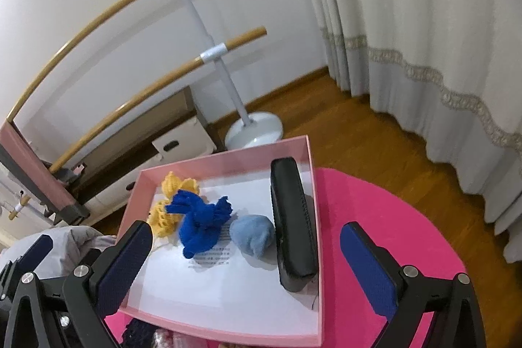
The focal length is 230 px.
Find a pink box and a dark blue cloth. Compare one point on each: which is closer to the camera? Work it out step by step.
Pink box: pixel (224, 295), depth ≈ 24.4 cm
Dark blue cloth: pixel (199, 231), depth ≈ 27.4 cm
Compare the depths: 24.4 < 27.4
Closer: pink box
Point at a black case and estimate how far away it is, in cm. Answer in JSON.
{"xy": [296, 244], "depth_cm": 20.3}
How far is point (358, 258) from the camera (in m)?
0.086
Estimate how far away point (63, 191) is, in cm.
114.8
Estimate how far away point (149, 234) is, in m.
0.103
